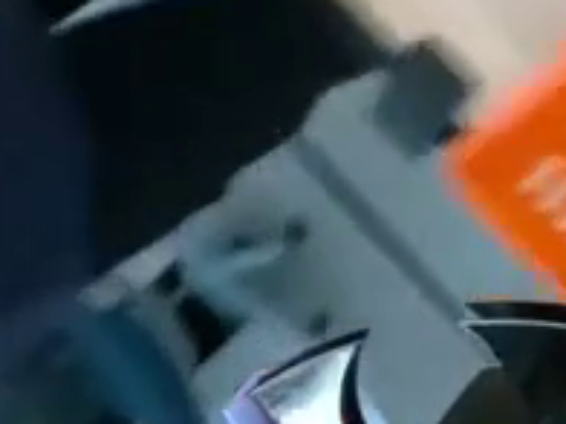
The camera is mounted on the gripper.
- is the point at <434, 128> closer than 530 mm to the camera
a: Yes
b: No
- a
- What's the distance from my viewpoint to the point at <524, 220>?
a: 238 mm
b: 129 mm
- a
- How far is the point at <480, 157> from the point at <434, 128>?
a: 115 mm
b: 180 mm
c: 282 mm
- a
